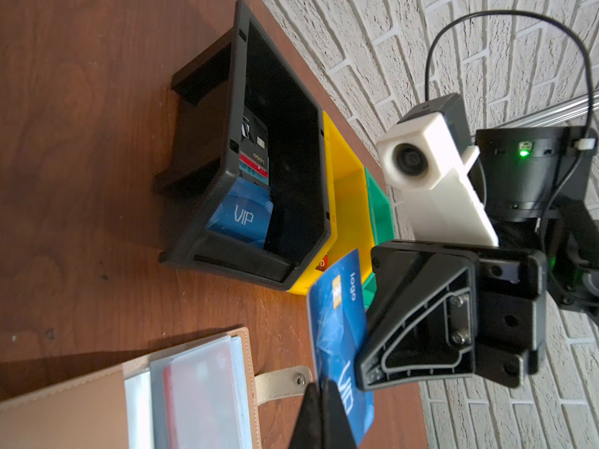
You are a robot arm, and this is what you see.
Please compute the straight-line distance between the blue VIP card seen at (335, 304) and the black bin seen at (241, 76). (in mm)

Around 152 millimeters, point to point.

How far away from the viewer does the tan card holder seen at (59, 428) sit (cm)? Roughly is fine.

I'd estimate 13 centimeters.

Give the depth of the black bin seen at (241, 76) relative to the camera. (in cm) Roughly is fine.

18 centimeters from the camera.

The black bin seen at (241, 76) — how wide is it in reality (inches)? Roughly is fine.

Maybe 5 inches.

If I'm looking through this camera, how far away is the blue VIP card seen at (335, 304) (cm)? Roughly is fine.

The depth is 11 centimeters.

